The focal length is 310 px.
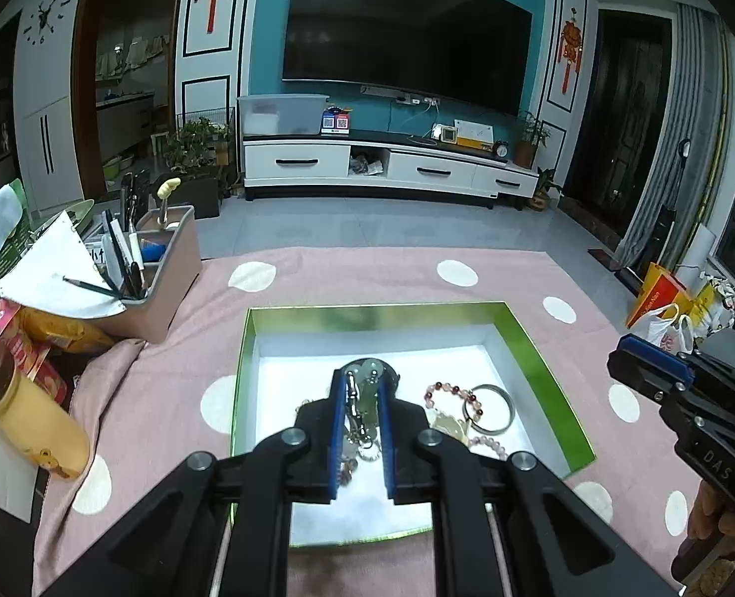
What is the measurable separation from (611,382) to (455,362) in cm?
26.4

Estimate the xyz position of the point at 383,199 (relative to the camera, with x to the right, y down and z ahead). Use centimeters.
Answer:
(10.3, -63.3, 188.0)

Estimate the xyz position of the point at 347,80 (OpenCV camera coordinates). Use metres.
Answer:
(-0.113, -1.332, 1.524)

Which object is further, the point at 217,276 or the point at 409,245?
the point at 409,245

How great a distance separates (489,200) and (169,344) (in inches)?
85.80

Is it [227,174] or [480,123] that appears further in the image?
[480,123]

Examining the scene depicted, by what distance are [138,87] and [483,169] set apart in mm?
3818

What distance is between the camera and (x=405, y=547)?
0.18 meters

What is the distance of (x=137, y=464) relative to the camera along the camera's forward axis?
0.19 m

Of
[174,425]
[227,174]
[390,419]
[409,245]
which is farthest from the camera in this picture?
[227,174]

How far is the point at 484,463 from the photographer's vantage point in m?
0.07

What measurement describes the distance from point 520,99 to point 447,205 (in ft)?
3.57

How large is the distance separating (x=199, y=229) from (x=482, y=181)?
5.856ft

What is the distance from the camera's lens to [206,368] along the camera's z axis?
0.29 metres

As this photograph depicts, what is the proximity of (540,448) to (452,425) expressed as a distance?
0.341 ft

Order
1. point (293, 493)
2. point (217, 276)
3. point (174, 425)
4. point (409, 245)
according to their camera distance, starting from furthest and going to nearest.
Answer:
point (409, 245)
point (217, 276)
point (174, 425)
point (293, 493)

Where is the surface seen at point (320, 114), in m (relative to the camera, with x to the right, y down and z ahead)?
(-0.251, -1.010, 1.448)

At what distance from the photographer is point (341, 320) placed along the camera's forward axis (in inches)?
11.57

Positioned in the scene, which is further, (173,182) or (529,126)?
(529,126)

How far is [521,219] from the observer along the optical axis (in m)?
2.04

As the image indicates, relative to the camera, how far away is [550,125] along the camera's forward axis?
191.3cm

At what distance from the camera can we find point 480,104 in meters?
1.74

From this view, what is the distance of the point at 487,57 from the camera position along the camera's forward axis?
149.6 cm
